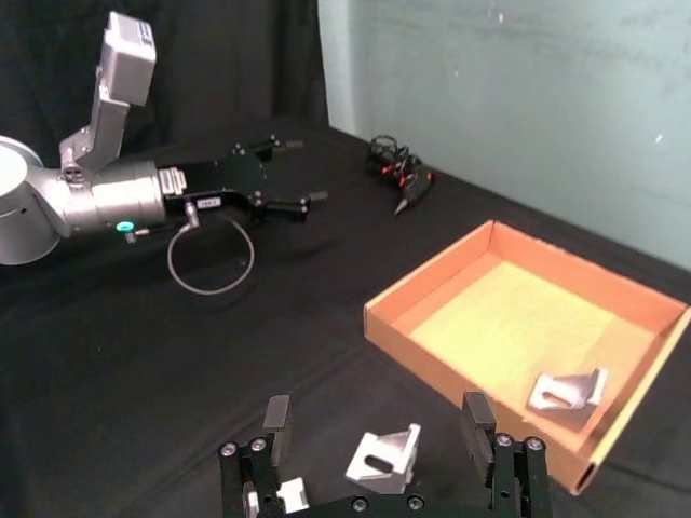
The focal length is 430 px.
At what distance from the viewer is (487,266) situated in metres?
0.47

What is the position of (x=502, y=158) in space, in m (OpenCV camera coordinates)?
(0.331, -0.214, 0.889)

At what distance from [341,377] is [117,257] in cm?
31.5

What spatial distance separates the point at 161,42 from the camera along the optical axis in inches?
30.40

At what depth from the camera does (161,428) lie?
32.1 centimetres

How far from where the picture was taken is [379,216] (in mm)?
562

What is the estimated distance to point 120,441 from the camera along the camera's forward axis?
31.4cm

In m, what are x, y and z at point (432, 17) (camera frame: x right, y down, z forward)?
(0.183, -0.506, 0.880)

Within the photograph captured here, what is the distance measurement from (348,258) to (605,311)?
267 millimetres

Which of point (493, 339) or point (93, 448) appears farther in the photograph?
point (493, 339)

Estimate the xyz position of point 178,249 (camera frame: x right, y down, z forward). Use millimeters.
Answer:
(-198, -12, 506)

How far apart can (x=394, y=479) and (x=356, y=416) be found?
73 mm

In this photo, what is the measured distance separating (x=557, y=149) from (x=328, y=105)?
2.055 ft

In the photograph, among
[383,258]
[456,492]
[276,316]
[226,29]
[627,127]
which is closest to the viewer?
[456,492]

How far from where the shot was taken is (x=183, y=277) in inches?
18.27

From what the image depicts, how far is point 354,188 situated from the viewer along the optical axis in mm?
627

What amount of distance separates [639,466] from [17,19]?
0.94 m

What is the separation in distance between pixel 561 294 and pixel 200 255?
39.8 centimetres

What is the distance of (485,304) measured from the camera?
16.61 inches

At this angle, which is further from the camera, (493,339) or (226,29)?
(226,29)

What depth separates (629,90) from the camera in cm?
66.1

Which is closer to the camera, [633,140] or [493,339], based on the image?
[493,339]

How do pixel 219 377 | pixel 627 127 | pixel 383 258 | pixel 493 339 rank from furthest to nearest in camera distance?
pixel 627 127, pixel 383 258, pixel 493 339, pixel 219 377
